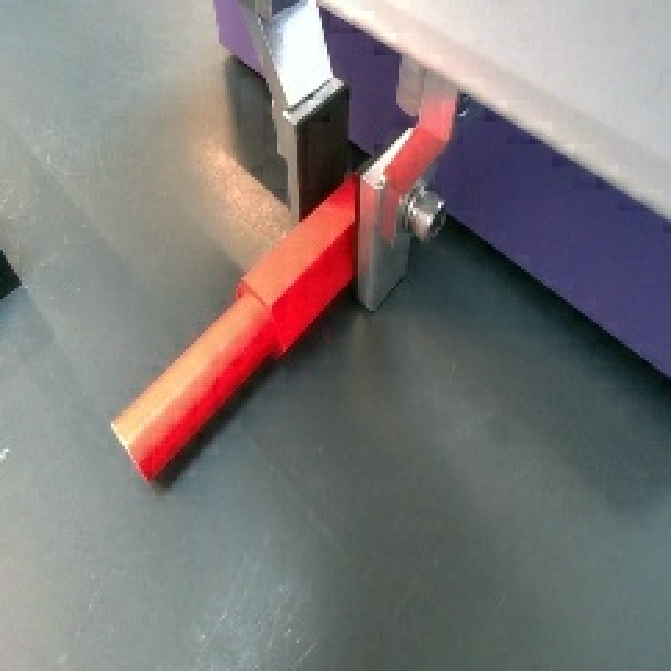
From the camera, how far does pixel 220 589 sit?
10.4cm

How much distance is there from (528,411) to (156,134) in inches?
6.48

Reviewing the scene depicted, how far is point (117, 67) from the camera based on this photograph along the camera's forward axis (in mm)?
204

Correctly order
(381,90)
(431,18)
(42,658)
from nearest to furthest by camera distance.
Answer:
1. (431,18)
2. (42,658)
3. (381,90)

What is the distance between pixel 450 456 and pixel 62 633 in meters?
0.10

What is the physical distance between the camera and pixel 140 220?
15.9 cm

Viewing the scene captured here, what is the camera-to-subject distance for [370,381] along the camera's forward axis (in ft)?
0.43

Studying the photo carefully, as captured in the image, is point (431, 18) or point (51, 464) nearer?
point (431, 18)

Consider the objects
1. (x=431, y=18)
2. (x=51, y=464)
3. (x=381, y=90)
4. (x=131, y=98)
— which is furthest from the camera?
(x=131, y=98)

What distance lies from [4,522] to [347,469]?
91 mm

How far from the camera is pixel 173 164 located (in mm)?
173

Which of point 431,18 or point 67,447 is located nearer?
point 431,18

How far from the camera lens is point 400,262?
143 mm

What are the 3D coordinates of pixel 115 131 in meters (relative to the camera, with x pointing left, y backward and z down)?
(0.094, -0.182, -0.065)

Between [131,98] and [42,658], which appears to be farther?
[131,98]

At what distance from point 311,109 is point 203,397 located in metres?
0.07

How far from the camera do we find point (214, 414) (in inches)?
4.91

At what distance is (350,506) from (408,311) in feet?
0.17

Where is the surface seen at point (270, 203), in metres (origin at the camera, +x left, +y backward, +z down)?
(0.025, -0.165, -0.038)

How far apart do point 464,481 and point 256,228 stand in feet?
0.32

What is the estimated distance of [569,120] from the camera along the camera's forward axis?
64mm

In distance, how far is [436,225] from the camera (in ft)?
0.40

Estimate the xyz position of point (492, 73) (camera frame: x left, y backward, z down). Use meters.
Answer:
(-0.025, -0.069, -0.031)
